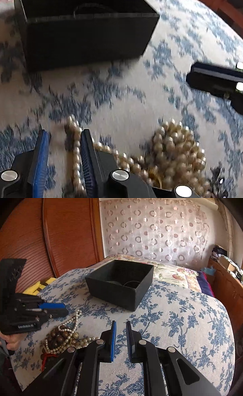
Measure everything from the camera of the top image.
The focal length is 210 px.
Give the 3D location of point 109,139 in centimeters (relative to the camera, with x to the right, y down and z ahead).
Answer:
(-0.8, 3.1, 16.1)

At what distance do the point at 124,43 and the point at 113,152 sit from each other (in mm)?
103

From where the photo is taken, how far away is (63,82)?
7.07 inches

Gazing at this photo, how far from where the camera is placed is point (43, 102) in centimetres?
16.1

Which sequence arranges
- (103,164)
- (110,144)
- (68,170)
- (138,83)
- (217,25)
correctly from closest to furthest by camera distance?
(103,164) → (68,170) → (110,144) → (138,83) → (217,25)

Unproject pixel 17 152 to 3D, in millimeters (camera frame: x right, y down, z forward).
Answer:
(-71, 39, 131)

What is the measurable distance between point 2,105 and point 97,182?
113mm

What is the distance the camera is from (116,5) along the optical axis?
244mm

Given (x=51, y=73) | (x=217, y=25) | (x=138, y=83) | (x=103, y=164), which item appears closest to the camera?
(x=103, y=164)

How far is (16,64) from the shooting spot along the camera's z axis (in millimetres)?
175

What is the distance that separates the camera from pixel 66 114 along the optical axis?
16.2 cm

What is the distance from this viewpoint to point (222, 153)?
188 millimetres

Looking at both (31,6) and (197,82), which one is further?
(31,6)

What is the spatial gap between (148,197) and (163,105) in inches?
5.32

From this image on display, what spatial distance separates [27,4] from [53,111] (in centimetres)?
15.1

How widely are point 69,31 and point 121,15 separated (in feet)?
0.156

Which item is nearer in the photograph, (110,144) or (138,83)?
(110,144)

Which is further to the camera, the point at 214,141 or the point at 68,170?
the point at 214,141

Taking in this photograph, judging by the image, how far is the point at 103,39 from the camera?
0.181m

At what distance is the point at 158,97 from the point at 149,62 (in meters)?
0.048

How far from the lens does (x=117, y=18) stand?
0.549 ft

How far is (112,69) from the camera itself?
20.7 cm

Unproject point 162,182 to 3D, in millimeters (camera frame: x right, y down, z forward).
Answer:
(33, 60, 144)
